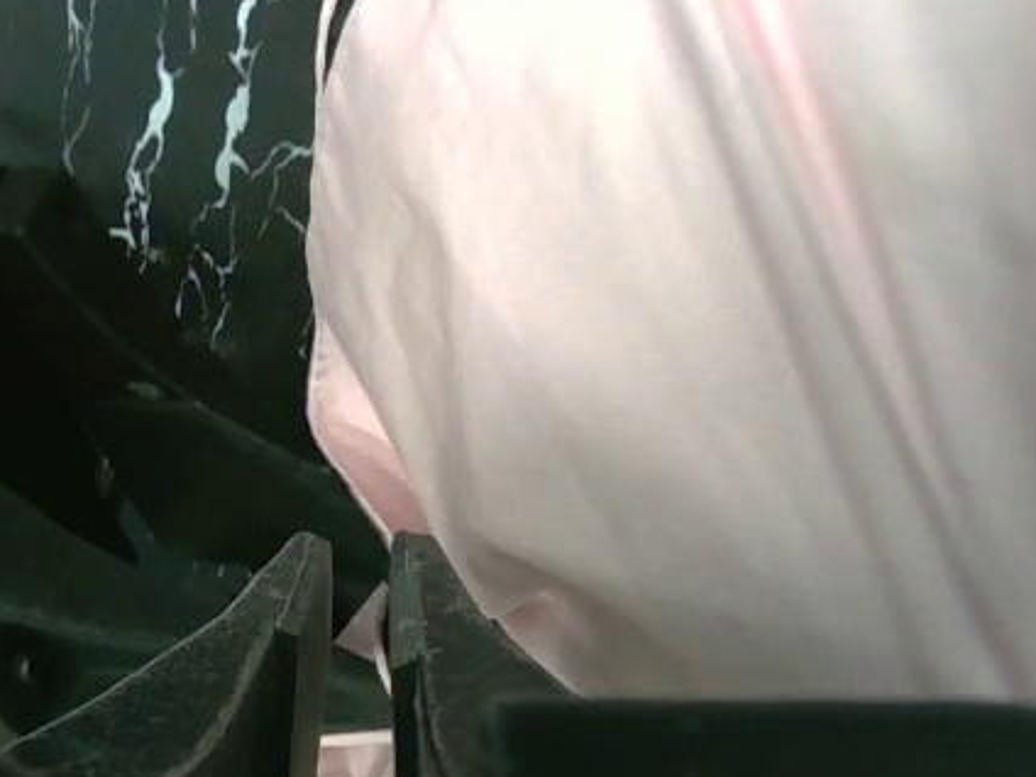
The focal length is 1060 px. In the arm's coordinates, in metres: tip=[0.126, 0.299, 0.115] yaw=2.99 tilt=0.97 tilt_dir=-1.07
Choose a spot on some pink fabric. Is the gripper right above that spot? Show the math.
Pink fabric: pixel (878, 226)
Going straight down, the gripper lands at: (685, 455)
Error right in the image ≈ 0.046 m
Error up in the image ≈ 0.046 m
Image right, in the arm's axes = (cos(yaw), sin(yaw)) = (cos(2.99), sin(2.99)) = (-0.989, 0.151)
Image up, in the arm's axes = (-sin(yaw), cos(yaw)) = (-0.151, -0.989)
Move = error right × image right + error up × image up = 0.046 × (-0.989, 0.151) + 0.046 × (-0.151, -0.989) = (-0.052, -0.039) m
New position = tip + move = (0.126, 0.299) + (-0.052, -0.039) = (0.074, 0.260) m
Distance to move = √((-0.052)² + (-0.039)²) = 0.065 m
Lined up (within 0.02 m)? 0.065 ≥ 0.02, so no
